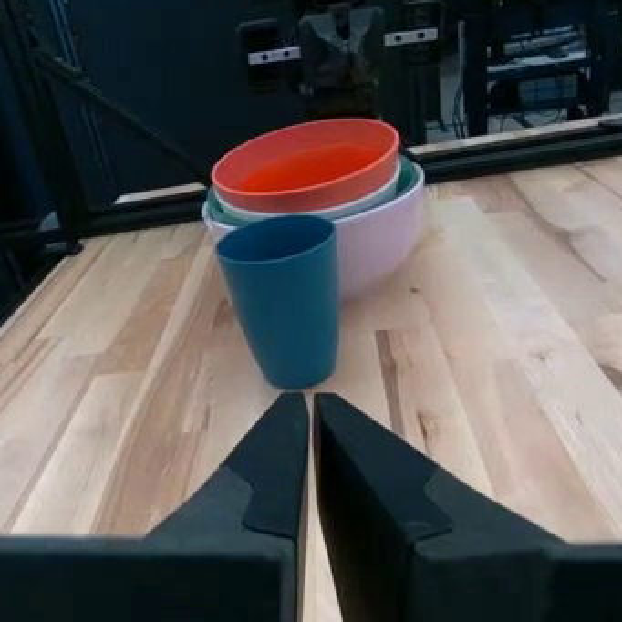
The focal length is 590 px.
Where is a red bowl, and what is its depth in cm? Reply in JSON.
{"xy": [314, 163], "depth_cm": 53.0}
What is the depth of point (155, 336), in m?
0.51
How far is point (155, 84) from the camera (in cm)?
150.7
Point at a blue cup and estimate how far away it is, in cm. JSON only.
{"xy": [281, 290], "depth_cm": 35.5}
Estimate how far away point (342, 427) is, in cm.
8.8
